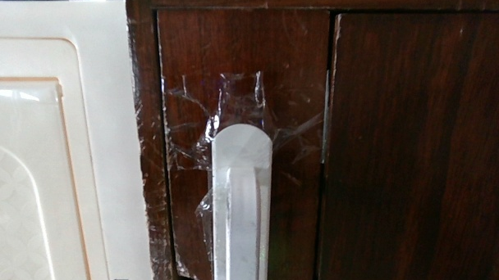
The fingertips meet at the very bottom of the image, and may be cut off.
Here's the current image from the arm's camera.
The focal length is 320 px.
| gripper-frame vertical shift to the white loop bar handle near column 242, row 148 | Up: 0.06 meters. |
| viewer distance to the white loop bar handle near column 242, row 148 | 0.16 meters. |
